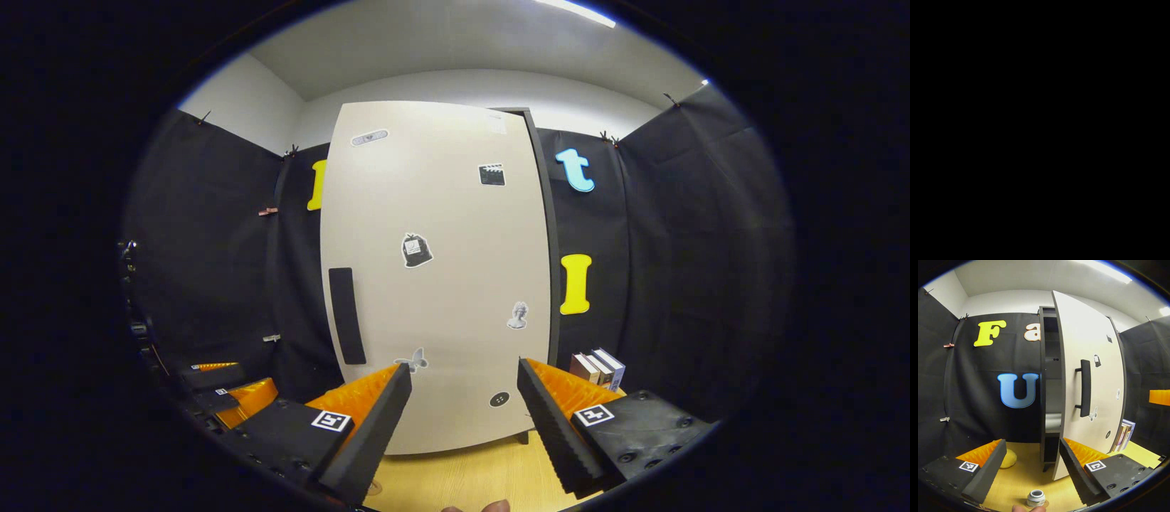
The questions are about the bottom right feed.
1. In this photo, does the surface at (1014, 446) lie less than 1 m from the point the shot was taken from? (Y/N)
Y
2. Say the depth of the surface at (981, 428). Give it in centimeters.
74.8
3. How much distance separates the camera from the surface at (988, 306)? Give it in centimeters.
77.4
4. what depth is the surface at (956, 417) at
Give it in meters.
0.685
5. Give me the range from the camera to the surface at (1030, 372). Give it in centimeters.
82.5
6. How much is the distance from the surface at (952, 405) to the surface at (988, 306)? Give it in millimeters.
1156
